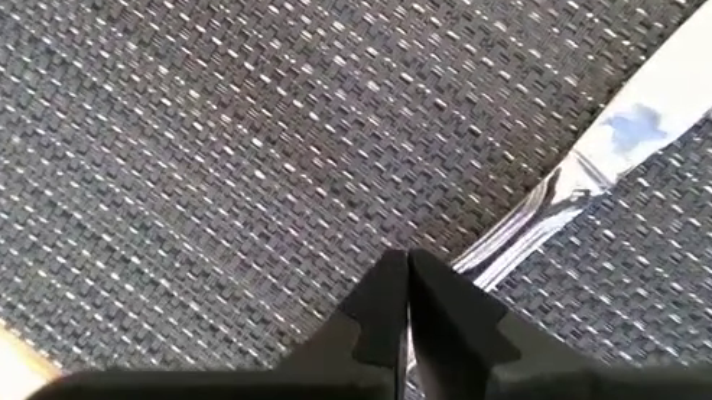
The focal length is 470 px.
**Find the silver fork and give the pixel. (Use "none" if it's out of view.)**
none

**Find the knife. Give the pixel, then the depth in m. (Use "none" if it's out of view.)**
x=659, y=84, 0.106 m

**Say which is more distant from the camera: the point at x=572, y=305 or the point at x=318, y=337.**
the point at x=572, y=305

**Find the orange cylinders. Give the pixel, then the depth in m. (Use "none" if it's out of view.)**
none

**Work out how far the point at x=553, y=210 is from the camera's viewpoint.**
0.115 m

